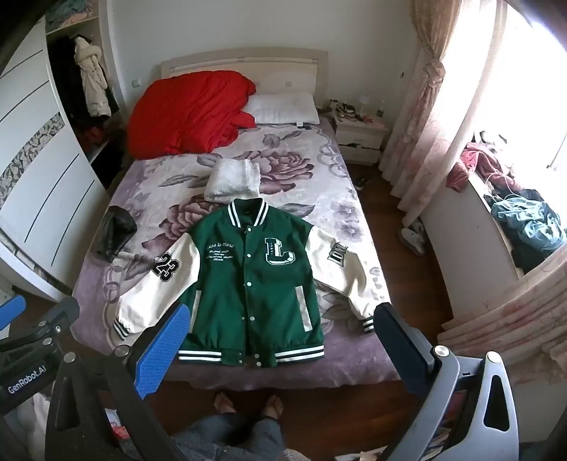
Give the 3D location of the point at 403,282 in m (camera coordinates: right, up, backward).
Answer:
(0.701, -0.244, -1.122)

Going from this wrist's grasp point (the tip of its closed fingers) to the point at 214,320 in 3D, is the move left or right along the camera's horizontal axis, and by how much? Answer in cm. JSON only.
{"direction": "left", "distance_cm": 19.6}

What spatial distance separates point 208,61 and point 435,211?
1.891 metres

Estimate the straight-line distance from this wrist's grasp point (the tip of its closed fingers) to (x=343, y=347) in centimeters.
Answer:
54.5

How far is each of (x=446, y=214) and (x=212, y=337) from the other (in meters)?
1.390

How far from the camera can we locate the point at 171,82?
1045 mm

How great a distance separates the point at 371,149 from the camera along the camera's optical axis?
1.547 m

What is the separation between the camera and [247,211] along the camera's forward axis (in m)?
0.829

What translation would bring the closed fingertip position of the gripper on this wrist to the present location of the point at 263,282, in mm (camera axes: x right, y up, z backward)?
(-62, -92, -528)

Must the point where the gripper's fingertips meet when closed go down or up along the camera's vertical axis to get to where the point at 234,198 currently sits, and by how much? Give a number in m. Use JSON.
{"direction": "up", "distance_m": 0.203}

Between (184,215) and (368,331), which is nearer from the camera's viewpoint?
(368,331)

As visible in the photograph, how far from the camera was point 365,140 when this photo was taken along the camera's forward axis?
4.871 feet

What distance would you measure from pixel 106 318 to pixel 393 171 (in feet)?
6.439

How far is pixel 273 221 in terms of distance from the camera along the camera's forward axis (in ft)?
2.636

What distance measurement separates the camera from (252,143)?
3.823ft

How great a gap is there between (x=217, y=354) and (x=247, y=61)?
169.0 cm

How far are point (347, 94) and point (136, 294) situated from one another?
182.8cm

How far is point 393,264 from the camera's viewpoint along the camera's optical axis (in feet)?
3.891

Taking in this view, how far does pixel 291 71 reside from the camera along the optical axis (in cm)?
122.1

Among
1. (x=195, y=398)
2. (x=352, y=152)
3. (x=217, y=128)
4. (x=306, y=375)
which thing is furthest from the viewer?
(x=352, y=152)

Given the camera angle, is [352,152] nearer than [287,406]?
No

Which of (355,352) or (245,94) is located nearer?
(355,352)

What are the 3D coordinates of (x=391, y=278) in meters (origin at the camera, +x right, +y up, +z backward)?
(0.619, -0.220, -1.134)

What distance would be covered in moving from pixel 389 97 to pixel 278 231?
155.0cm

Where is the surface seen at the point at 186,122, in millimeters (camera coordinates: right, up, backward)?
(-561, 686, -1050)

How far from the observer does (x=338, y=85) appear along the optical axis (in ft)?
4.370

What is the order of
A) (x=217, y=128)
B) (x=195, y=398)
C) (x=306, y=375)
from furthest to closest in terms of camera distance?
1. (x=217, y=128)
2. (x=195, y=398)
3. (x=306, y=375)
